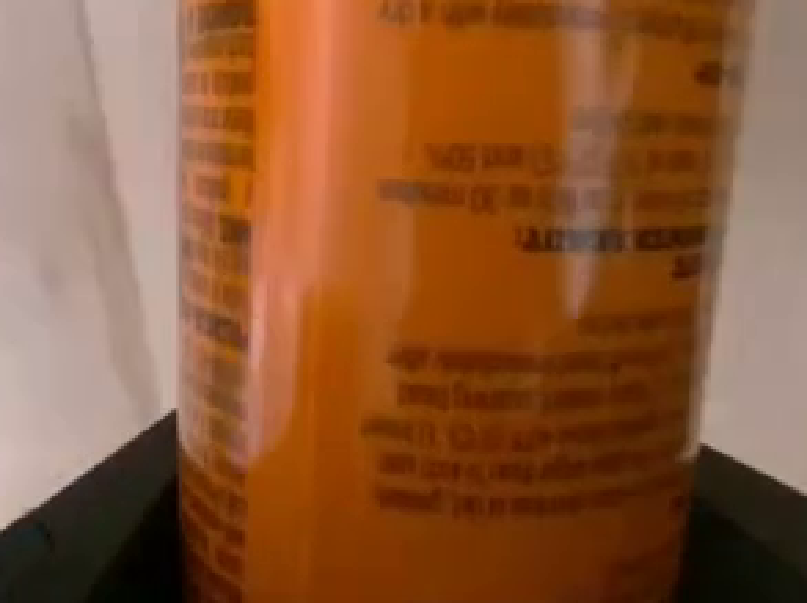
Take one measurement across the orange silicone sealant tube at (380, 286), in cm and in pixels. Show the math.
Actual span ~ 4.1 cm
Edge pixels: (180, 286), (711, 286)
Apparent span = 711 - 180 = 531 px
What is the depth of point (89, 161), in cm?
14.7
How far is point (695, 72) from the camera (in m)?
0.061
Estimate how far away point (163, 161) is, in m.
0.145
